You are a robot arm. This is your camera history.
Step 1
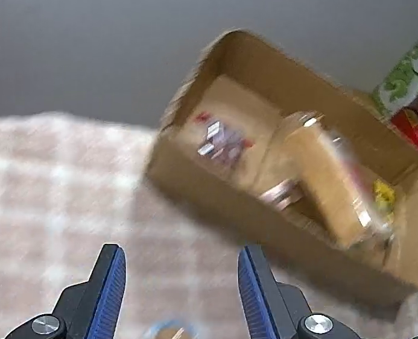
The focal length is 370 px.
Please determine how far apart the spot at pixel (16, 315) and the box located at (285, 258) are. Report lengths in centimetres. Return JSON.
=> {"result_cm": 21}
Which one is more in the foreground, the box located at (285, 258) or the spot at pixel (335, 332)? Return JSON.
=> {"result": "spot at pixel (335, 332)"}
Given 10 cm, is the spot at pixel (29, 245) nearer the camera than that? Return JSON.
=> {"result": false}
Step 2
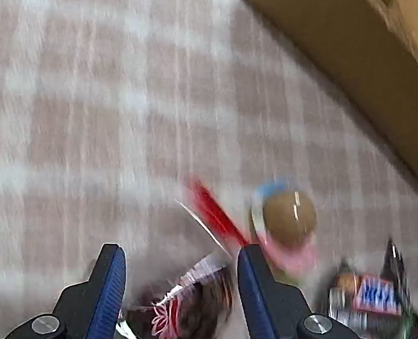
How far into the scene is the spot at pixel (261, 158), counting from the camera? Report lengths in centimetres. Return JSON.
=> {"result_cm": 18}
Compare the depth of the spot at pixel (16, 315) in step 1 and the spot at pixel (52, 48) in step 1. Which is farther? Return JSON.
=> {"result": "spot at pixel (52, 48) in step 1"}
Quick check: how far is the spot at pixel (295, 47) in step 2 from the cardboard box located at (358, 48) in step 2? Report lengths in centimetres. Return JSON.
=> {"result_cm": 4}
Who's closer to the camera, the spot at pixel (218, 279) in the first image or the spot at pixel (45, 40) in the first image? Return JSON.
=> {"result": "spot at pixel (218, 279) in the first image"}
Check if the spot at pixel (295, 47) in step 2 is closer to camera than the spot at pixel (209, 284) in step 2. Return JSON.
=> {"result": false}
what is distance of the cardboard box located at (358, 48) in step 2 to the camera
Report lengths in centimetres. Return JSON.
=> {"result_cm": 19}
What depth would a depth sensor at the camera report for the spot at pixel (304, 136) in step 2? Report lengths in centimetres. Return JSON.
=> {"result_cm": 20}
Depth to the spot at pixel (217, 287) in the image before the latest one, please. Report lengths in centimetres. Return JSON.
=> {"result_cm": 26}
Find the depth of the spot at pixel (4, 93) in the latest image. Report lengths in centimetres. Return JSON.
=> {"result_cm": 12}
